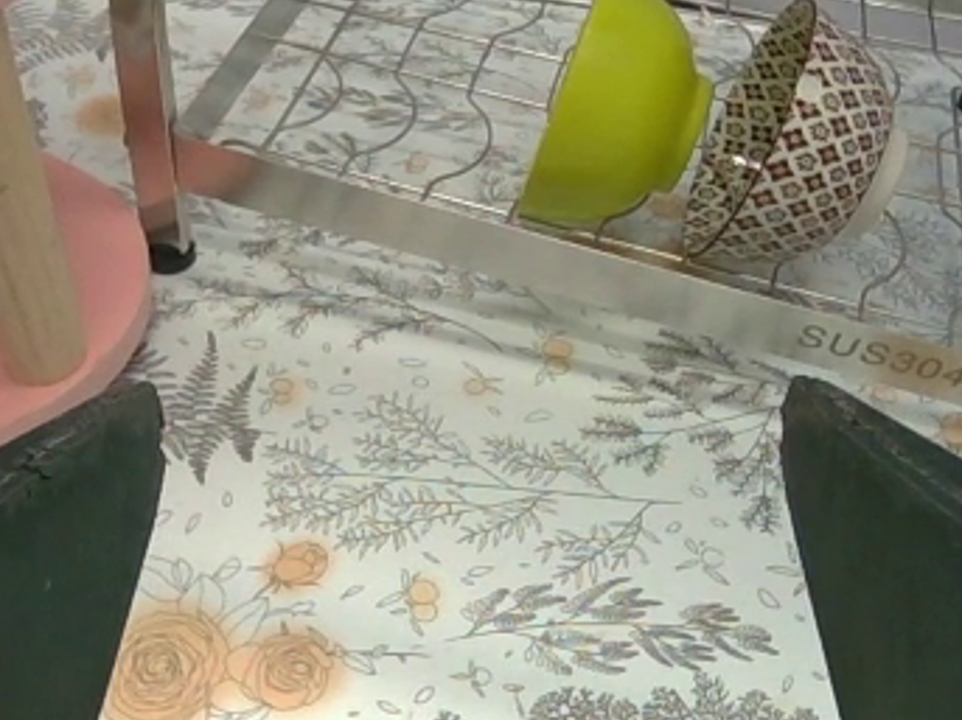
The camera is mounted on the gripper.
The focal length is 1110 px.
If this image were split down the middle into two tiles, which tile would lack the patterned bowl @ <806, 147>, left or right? left
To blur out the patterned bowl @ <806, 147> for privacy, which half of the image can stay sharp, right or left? left
